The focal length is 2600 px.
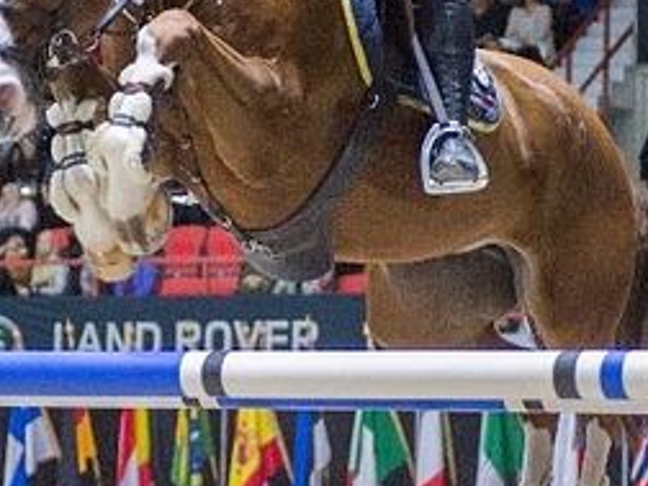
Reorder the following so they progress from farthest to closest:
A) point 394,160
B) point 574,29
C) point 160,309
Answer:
point 574,29 → point 160,309 → point 394,160

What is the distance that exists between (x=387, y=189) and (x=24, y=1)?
104cm

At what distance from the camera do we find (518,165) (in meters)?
6.06

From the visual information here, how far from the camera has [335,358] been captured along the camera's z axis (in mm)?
4374

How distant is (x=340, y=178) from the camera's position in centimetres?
542

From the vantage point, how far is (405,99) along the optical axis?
5572 millimetres

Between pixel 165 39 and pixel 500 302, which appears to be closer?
pixel 165 39

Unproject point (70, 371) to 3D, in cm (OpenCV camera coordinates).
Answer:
(-45, 23, 462)

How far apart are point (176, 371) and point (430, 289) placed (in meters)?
1.95

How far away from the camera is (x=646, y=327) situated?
657 cm

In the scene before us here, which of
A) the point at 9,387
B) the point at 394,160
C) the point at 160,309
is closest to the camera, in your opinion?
the point at 9,387

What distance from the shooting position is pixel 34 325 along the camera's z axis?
1373 cm

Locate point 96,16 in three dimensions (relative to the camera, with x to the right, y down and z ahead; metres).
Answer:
(-0.45, -0.45, 5.18)

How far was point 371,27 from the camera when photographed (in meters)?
5.48

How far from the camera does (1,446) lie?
1361 centimetres

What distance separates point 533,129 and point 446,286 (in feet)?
1.57

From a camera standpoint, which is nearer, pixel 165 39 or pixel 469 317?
pixel 165 39

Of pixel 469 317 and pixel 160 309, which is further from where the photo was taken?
pixel 160 309

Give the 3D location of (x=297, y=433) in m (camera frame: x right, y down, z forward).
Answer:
(-0.13, 0.94, 12.83)

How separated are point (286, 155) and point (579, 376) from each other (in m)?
1.28

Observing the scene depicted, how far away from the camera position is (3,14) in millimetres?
4888

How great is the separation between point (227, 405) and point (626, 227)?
208 cm

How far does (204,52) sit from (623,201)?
1736mm
